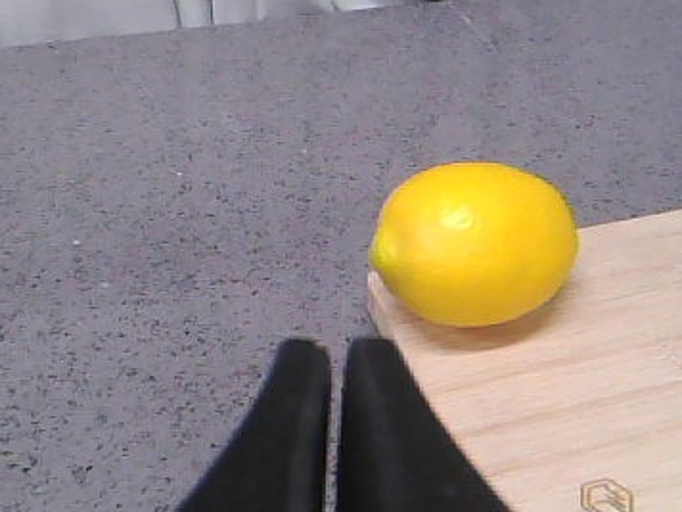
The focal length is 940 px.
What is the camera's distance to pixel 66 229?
48.0 centimetres

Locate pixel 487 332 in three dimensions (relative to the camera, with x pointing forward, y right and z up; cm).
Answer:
(38.6, 5.9, -3.0)

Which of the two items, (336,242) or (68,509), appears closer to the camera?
(68,509)

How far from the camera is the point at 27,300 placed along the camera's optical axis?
0.436 meters

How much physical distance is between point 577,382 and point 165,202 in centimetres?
23.7

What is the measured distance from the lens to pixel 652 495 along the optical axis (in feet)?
1.060

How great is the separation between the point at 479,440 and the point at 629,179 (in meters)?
0.224

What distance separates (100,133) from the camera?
557mm

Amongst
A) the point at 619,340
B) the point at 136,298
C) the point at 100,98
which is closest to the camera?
the point at 619,340

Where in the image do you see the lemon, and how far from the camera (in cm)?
(476, 244), 34.6 cm

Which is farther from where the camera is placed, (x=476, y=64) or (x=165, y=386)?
(x=476, y=64)

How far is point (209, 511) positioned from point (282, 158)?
458mm

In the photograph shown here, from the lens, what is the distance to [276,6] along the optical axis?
2.241 feet

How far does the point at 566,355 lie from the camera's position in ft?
1.228

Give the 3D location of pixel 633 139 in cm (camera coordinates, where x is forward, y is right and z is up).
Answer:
(54.4, 16.9, 6.8)

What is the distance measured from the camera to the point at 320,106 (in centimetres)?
58.0

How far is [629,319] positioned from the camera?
391 mm

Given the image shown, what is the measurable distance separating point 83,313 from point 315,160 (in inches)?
6.40
